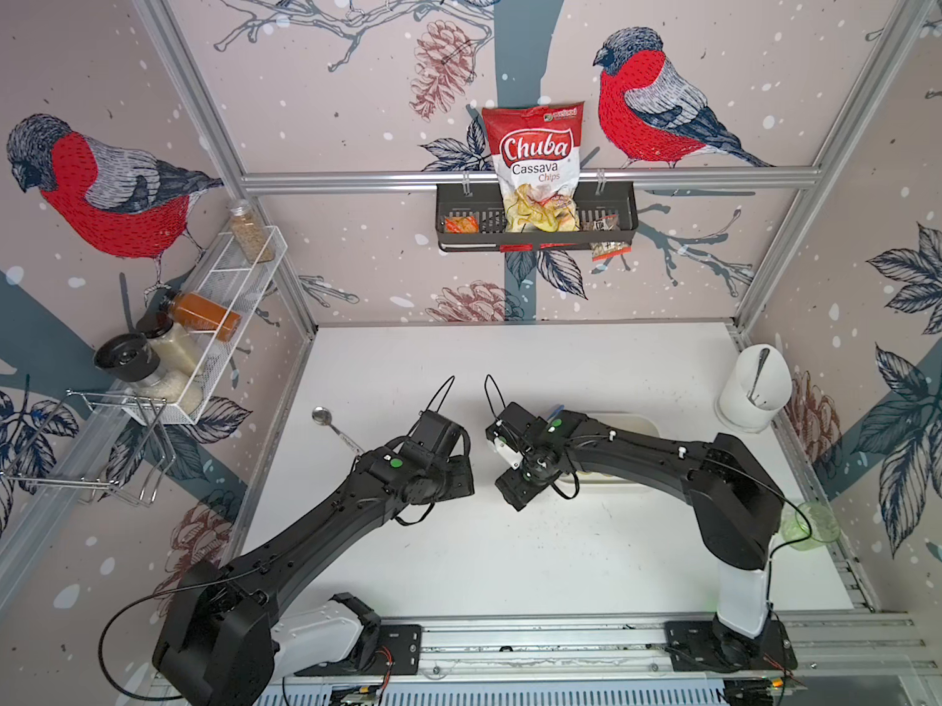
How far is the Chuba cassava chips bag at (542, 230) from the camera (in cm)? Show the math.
Actual size: about 14.5 cm
Edge pixels: (506, 233), (579, 228)
Size in the image = sqrt((579 - 506)^2 + (233 - 228)^2) = 73 px
Focal length: about 450 px
Distance = focal length * actual size / size in the image = 450 * 14.5 / 73 = 89.4 cm
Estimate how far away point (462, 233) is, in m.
0.914
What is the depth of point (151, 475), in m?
0.655
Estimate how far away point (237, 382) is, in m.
0.966
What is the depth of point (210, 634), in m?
0.435
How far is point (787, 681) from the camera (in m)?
0.698
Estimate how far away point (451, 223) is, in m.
0.925
